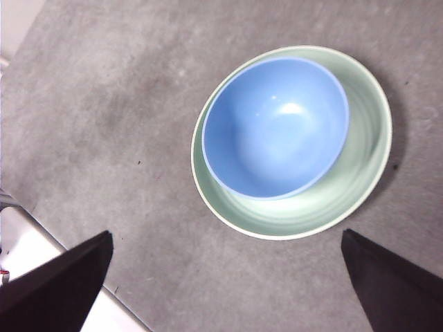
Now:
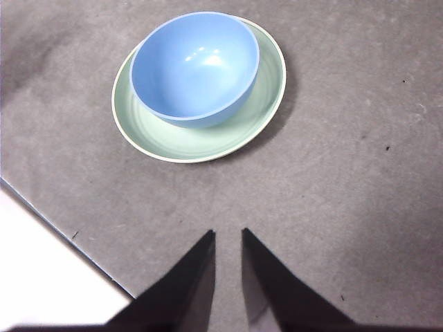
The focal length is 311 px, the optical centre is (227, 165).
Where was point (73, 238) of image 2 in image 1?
[115, 293]
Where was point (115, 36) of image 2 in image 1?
[125, 94]
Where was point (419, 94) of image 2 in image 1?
[426, 97]
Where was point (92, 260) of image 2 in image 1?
[132, 312]
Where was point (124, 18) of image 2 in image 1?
[130, 74]
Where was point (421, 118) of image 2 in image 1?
[431, 126]
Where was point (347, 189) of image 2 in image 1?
[352, 222]
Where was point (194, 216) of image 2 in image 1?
[208, 265]
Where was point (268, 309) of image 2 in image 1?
on the gripper
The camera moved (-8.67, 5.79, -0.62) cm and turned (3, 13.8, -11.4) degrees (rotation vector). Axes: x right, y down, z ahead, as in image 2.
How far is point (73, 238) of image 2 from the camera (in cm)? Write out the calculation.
In image 1: (115, 293)
Lens distortion: small
With the camera's turn undone = (115, 293) rotated by (-3, -13.8, 11.4) degrees = (-14, 295)
Parallax in x = -14 - 73 = -87 px
Pixels from centre = -14 - 227 = -241 px
Depth = (focal length × move right - pixels from centre × move ahead) / parallax = (311 × (-8.67) - (-241) × (-0.62)) / (-87) = (-2696.37 - 149.42) / (-87) = -2845.79 / (-87) = 32.7 cm
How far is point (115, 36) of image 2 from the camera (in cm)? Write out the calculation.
In image 1: (125, 94)
Lens distortion: small
With the camera's turn undone = (125, 94) rotated by (-3, -13.8, 11.4) degrees = (53, 76)
Parallax in x = 53 - 115 = -62 px
Pixels from centre = 53 - 227 = -174 px
Depth = (focal length × move right - pixels from centre × move ahead) / parallax = (311 × (-8.67) - (-174) × (-0.62)) / (-62) = (-2696.37 - 107.88) / (-62) = -2804.25 / (-62) = 45.2 cm
